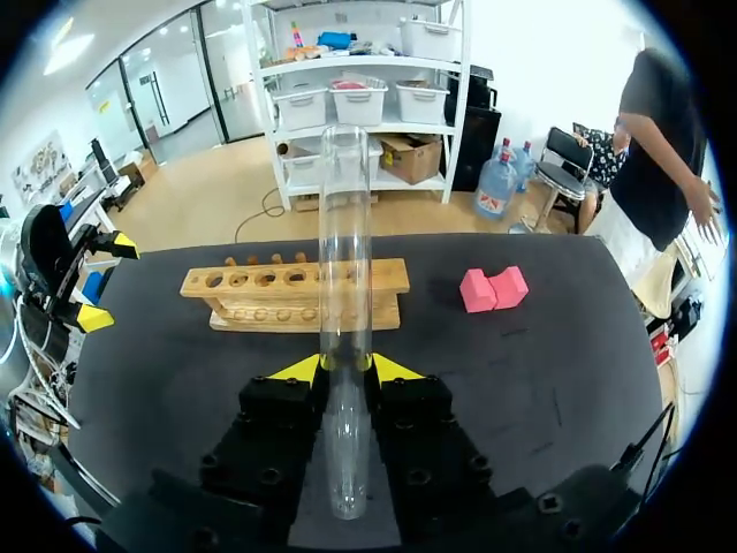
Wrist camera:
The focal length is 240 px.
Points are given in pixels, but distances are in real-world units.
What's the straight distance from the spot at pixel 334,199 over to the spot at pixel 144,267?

Close to 0.480 m.

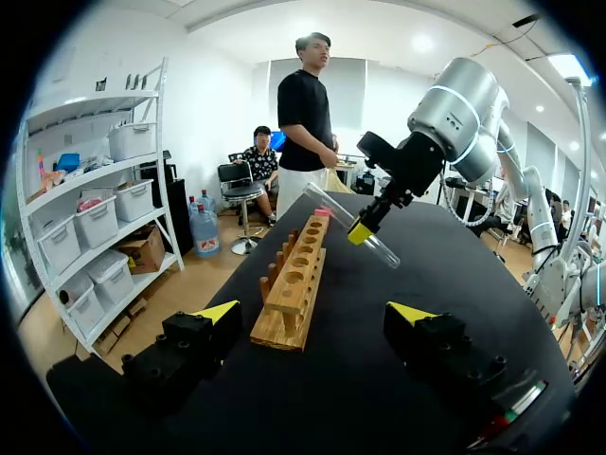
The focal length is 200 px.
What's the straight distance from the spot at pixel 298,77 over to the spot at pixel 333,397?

Close to 1.207 m.

